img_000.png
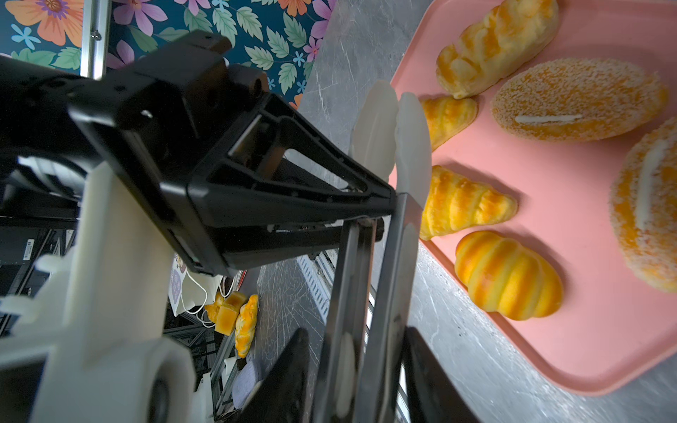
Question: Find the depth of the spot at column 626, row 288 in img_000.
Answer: Roughly 18.3 centimeters.

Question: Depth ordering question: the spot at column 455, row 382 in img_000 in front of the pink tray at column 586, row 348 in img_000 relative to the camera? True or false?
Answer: False.

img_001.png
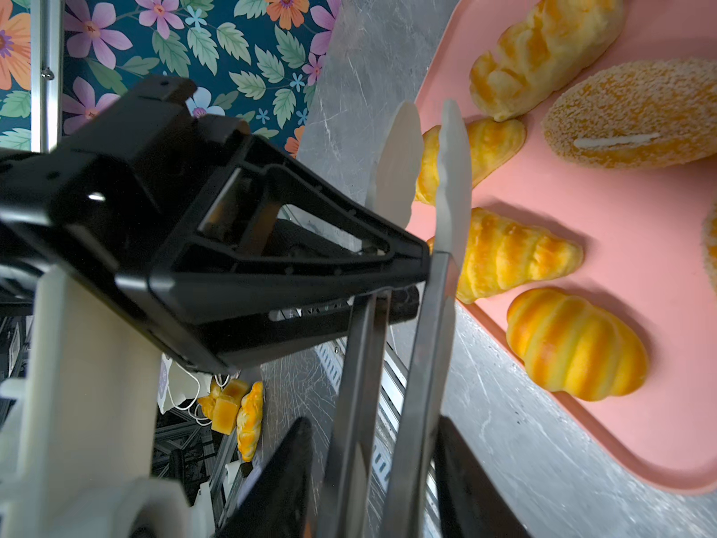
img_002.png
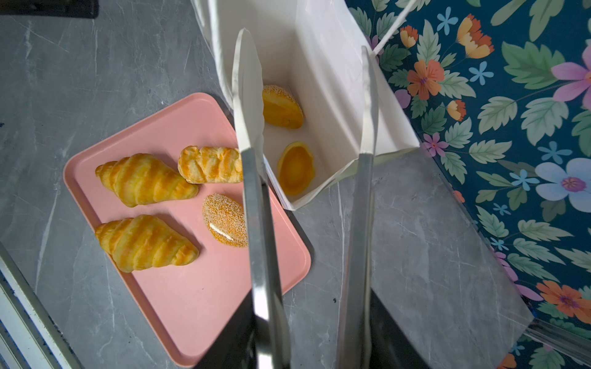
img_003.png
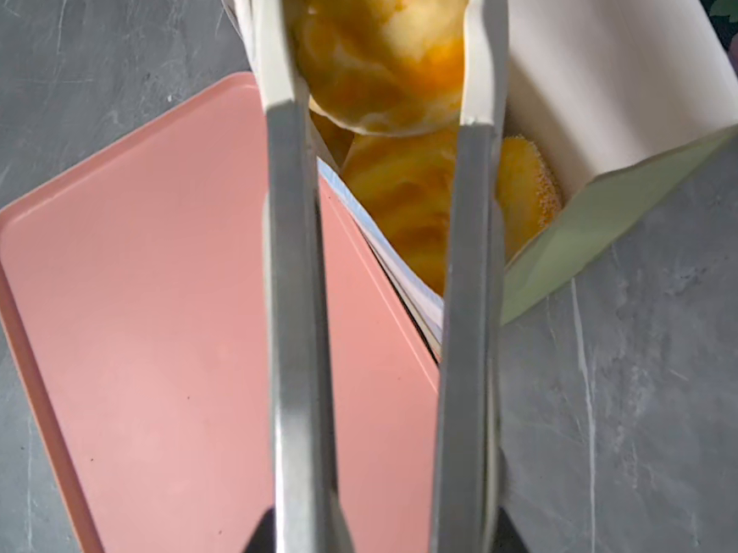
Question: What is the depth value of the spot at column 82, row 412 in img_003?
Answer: Roughly 44.4 centimeters.

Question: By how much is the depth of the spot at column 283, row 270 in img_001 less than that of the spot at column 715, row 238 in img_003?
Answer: 33.2 centimeters.

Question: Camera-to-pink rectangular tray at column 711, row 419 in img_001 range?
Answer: Roughly 17.7 centimeters.

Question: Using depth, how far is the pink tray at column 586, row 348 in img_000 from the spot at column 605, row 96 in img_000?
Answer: Roughly 18.7 centimeters.

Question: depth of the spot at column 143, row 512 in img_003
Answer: Roughly 42.8 centimeters.

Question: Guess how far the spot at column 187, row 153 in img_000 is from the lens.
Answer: Roughly 9.1 centimeters.

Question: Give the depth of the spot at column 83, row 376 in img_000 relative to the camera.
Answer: Roughly 5.5 centimeters.

